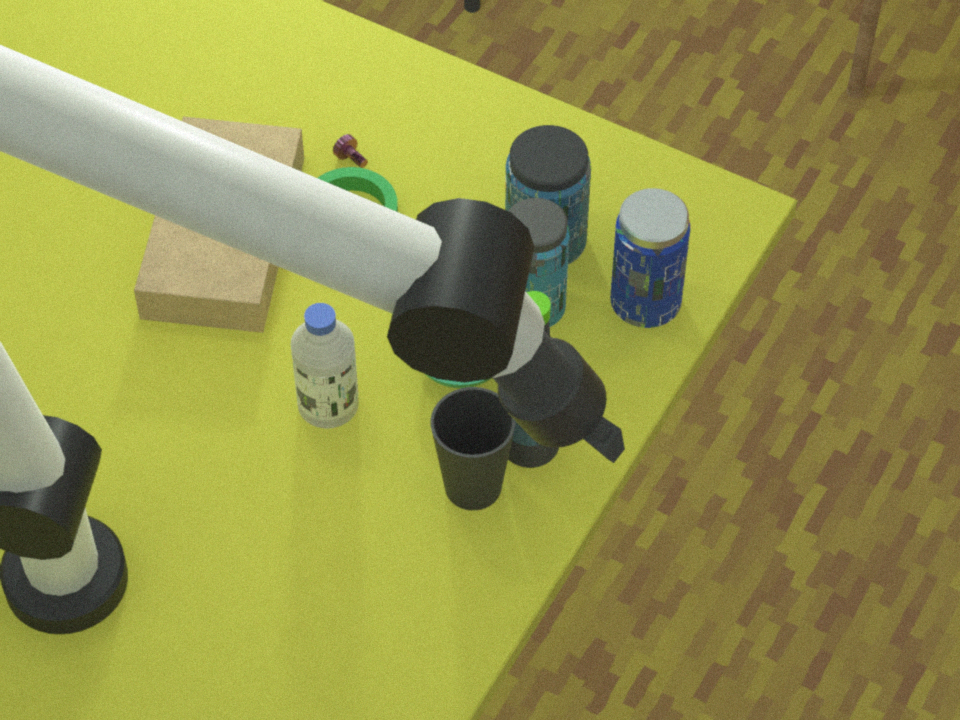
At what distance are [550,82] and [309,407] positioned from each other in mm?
1660

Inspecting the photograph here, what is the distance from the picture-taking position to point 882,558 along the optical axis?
327.5cm

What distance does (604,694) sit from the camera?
3148 millimetres

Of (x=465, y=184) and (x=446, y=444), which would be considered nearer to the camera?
(x=446, y=444)

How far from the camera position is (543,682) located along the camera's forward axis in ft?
10.37

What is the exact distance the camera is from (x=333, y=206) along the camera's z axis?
1586 mm

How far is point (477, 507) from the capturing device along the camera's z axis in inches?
87.42

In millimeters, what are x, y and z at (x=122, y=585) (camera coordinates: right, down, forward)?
(-339, 214, 2155)

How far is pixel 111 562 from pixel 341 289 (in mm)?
647

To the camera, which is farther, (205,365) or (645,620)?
(645,620)

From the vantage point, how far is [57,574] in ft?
6.89

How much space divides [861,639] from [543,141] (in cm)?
117.6

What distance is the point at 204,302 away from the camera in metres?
2.32

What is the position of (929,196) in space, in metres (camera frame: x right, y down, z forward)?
(0.726, -0.264, 3.668)

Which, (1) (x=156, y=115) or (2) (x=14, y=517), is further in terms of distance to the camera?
(2) (x=14, y=517)

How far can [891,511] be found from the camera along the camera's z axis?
332.1 centimetres

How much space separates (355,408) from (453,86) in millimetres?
454
